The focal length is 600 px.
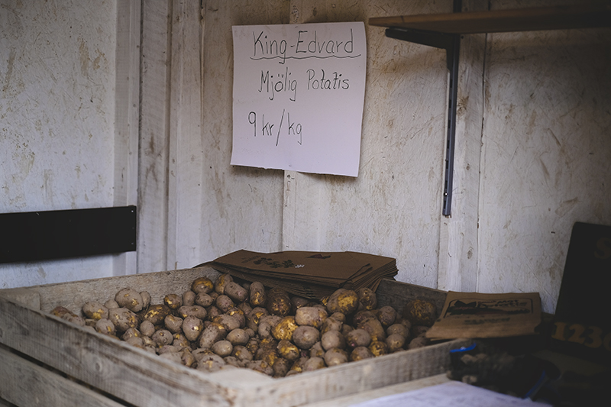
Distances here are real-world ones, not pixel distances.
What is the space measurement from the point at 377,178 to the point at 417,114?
39 centimetres

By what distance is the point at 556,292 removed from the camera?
8.05 ft

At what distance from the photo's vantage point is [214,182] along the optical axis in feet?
13.0

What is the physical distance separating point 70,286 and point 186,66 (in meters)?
1.80

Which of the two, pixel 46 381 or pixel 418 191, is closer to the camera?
pixel 46 381

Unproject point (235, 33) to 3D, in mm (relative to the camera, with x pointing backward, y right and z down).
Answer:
(-3637, -423, -1031)

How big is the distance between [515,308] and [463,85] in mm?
980

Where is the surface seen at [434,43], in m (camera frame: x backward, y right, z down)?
(-2.56, 0.55, -0.68)

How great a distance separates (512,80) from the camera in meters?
2.57

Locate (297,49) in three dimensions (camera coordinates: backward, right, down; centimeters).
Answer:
(-334, -4, -86)

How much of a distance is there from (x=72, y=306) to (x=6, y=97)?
1523 mm

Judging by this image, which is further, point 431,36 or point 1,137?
point 1,137

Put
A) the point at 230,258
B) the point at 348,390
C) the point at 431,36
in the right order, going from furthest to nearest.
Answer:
the point at 230,258
the point at 431,36
the point at 348,390

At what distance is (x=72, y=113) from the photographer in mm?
3855

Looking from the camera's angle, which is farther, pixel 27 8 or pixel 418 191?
pixel 27 8

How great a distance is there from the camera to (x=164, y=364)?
171 centimetres

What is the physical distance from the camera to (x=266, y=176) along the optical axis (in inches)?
144

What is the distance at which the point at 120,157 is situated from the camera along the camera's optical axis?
4.04 metres

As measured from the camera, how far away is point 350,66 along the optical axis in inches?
122

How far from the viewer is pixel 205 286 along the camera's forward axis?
3012 millimetres

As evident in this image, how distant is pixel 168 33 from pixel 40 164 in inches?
46.9

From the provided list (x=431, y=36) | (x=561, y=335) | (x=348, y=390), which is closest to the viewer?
(x=348, y=390)

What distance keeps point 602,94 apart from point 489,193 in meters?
0.62
